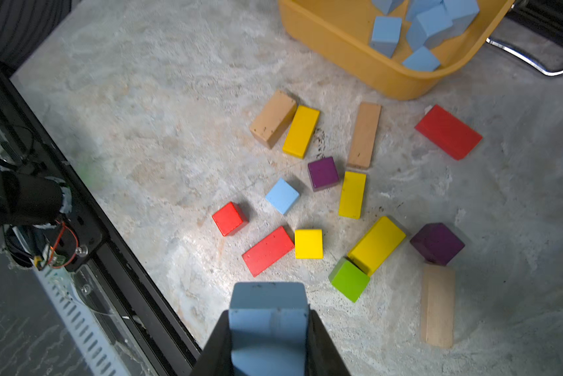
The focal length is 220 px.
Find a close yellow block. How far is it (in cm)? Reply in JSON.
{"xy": [384, 237], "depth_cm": 25.5}
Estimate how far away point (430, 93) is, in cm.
28.4
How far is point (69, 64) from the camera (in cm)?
38.4
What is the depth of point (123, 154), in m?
0.34
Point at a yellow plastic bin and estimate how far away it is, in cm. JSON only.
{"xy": [340, 46], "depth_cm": 25.4}
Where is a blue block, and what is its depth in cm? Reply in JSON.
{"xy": [386, 29], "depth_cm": 26.9}
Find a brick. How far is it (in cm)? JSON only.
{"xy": [274, 246], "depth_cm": 27.1}
